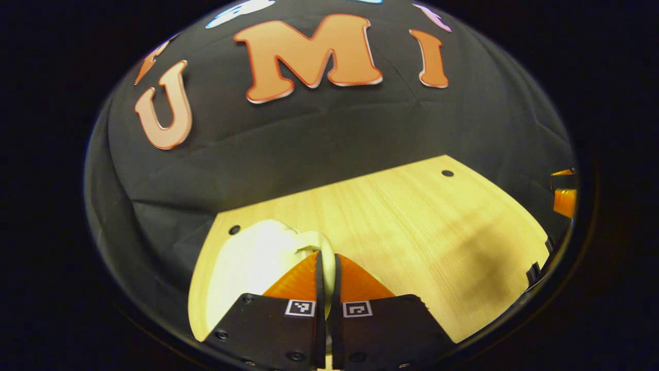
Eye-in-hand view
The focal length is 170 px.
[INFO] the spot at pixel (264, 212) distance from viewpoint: 57.7 cm
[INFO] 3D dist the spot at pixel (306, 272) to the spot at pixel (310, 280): 1.1 cm
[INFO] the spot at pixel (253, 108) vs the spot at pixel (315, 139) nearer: the spot at pixel (253, 108)
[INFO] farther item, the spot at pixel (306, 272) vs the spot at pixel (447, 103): the spot at pixel (447, 103)
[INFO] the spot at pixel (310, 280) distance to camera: 9.4 cm
